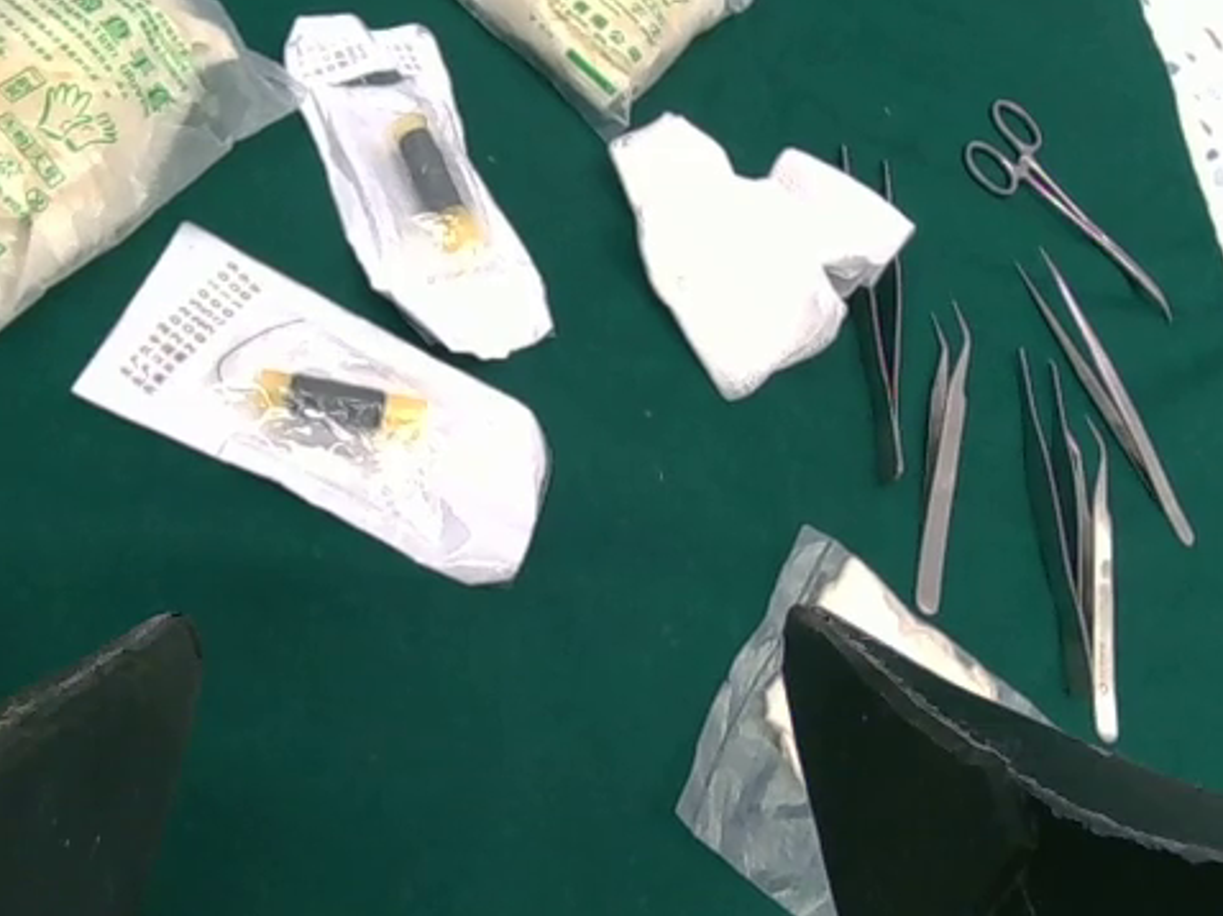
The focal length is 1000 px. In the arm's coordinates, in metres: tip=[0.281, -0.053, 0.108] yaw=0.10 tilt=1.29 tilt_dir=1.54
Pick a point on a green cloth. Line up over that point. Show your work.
Green cloth: pixel (431, 858)
Going straight down, the gripper lands at: (336, 720)
Gap right in the image ≈ 0.024 m
Gap up in the image ≈ -0.029 m
Image right, in the arm's axes = (cos(yaw), sin(yaw)) = (cos(0.10), sin(0.10)) = (0.995, 0.100)
Image up, in the arm's axes = (-sin(yaw), cos(yaw)) = (-0.100, 0.995)
Move = gap right * image right + gap up * image up = 0.024 * (0.995, 0.100) + (-0.029) * (-0.100, 0.995) = (0.027, -0.026) m
Goal = tip + move = (0.281, -0.053) + (0.027, -0.026) = (0.308, -0.079) m
Distance to move = sqrt(0.027^2 + (-0.026)^2) = 0.037 m
Lined up already (within 0.02 m)? 0.037 >= 0.02, so no
